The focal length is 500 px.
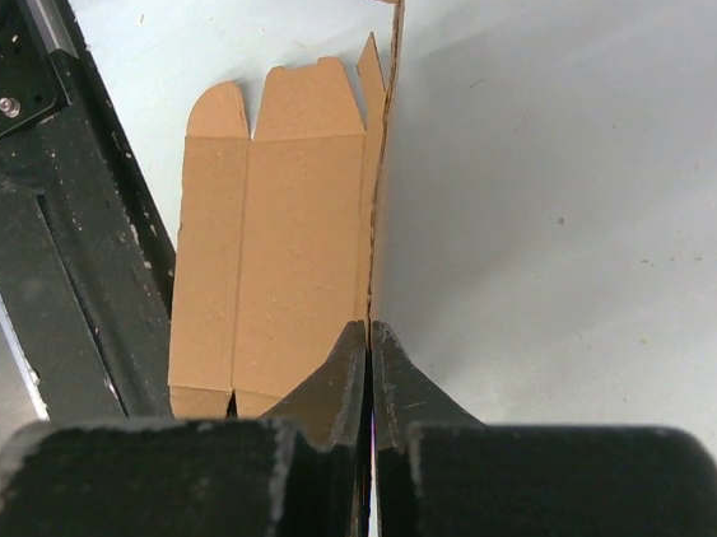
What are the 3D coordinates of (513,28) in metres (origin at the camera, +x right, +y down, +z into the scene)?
(0.101, -0.157, 0.322)

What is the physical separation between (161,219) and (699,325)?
1.218 ft

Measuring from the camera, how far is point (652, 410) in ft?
1.004

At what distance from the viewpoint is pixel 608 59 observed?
0.312 m

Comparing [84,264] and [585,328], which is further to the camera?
[84,264]

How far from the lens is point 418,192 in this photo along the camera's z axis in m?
0.332

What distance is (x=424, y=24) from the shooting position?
0.332 metres

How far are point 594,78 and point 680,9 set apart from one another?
66 mm

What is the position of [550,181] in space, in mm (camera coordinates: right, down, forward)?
(124, -56, 318)

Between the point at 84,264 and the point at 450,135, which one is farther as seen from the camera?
the point at 84,264

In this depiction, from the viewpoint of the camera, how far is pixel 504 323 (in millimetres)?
322

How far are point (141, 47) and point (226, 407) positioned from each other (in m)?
0.268

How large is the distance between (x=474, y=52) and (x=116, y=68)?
10.20 inches

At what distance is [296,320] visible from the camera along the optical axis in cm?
34.3

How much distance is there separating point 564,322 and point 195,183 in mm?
269

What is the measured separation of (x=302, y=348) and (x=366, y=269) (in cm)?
7.0

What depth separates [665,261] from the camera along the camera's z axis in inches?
12.02

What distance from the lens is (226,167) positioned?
0.352 metres

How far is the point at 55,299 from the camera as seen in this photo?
37.5 centimetres

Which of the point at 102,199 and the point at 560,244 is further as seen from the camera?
the point at 102,199

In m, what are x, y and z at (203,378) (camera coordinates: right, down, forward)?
(-0.110, 0.078, 0.355)
